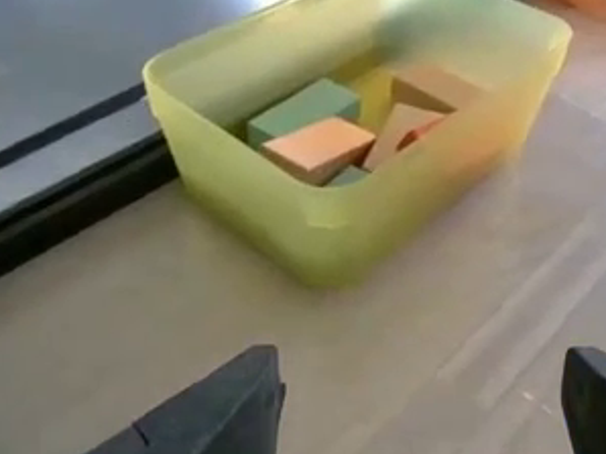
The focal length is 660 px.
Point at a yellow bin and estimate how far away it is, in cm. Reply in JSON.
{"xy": [395, 15], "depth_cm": 39.7}
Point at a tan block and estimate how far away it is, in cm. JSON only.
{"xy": [328, 145], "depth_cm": 32.8}
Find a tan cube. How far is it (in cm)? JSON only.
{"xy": [432, 88], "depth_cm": 38.0}
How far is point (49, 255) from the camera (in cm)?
30.7
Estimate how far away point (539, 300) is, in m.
0.299
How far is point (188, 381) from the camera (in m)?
0.264
